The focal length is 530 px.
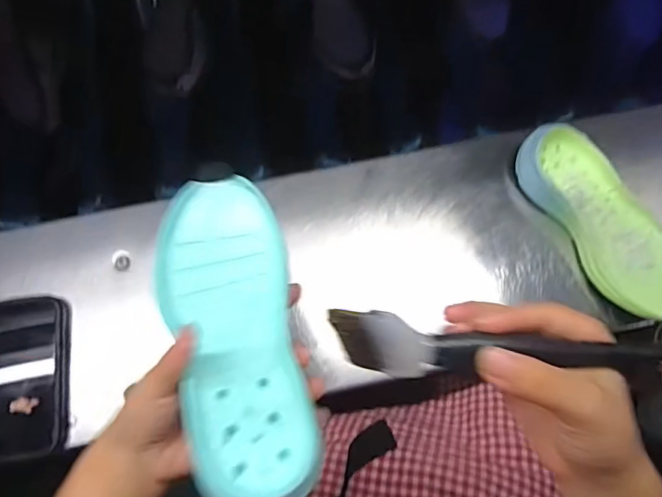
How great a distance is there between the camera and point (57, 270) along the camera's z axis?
55.6 centimetres

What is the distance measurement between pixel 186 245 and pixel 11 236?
13.09 inches

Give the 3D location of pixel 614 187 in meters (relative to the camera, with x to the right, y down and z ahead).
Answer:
(0.295, -0.064, 0.545)

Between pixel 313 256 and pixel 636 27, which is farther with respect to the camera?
pixel 636 27

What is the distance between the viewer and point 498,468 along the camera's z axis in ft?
1.613

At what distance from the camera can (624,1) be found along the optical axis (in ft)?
2.271

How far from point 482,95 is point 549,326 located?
1.705 ft

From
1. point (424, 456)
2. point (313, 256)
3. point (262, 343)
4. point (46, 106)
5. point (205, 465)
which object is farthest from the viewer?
point (46, 106)

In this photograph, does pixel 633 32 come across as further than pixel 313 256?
Yes

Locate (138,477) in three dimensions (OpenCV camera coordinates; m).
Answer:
(-0.117, 0.140, 0.319)

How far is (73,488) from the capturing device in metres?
0.315

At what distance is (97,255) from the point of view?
0.561 m

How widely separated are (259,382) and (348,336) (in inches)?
3.51

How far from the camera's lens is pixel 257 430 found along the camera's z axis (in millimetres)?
299

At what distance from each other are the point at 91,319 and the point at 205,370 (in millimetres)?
292

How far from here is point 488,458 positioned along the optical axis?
0.508 metres

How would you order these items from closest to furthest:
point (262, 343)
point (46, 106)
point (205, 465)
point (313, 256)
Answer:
point (205, 465), point (262, 343), point (313, 256), point (46, 106)

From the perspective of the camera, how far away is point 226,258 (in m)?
0.348

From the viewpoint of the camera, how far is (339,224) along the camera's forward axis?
565 mm

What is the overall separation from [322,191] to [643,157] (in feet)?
1.230

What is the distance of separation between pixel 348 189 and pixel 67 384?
0.350m

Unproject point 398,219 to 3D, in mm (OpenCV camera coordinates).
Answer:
(73, -32, 570)

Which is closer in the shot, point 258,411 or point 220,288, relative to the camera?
point 258,411
